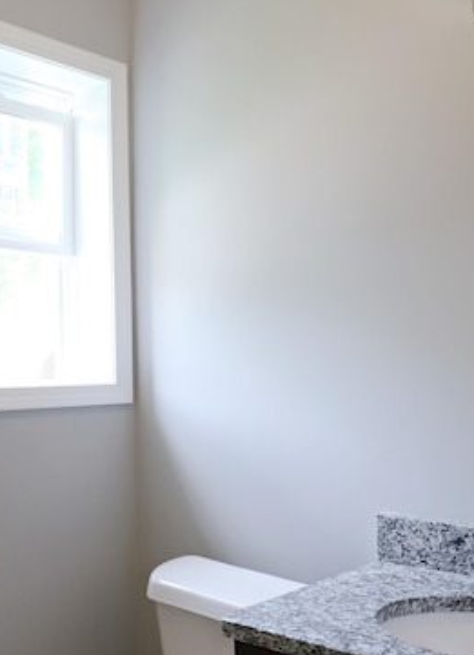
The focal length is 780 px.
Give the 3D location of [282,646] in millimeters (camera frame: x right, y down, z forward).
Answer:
(76, 538, 1259)

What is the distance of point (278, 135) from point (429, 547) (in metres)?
1.08

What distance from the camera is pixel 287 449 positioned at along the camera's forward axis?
1994mm

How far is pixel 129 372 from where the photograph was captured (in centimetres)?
235

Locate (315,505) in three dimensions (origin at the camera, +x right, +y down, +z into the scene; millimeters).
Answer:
(196, 453, 1933)

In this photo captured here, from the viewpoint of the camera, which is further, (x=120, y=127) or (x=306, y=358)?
(x=120, y=127)

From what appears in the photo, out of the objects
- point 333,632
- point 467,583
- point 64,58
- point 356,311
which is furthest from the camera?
point 64,58

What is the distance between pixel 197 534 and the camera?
2.19m

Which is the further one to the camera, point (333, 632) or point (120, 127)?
point (120, 127)

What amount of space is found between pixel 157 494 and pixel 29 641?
55 cm

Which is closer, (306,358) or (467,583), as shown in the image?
(467,583)

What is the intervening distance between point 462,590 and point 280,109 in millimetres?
1242

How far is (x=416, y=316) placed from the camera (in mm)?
1784

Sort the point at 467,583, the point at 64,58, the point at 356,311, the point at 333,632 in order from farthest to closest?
1. the point at 64,58
2. the point at 356,311
3. the point at 467,583
4. the point at 333,632

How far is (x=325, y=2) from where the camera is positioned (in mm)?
1991

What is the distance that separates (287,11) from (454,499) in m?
1.26

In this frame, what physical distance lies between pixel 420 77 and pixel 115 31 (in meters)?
1.02

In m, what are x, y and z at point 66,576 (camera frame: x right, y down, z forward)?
(-0.48, 0.71, 2.14)

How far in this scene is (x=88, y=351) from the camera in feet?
7.80

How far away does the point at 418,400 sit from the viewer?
177 cm

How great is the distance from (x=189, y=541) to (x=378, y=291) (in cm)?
91

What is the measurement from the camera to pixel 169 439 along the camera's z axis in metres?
2.27

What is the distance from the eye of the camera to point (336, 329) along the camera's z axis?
1912 millimetres
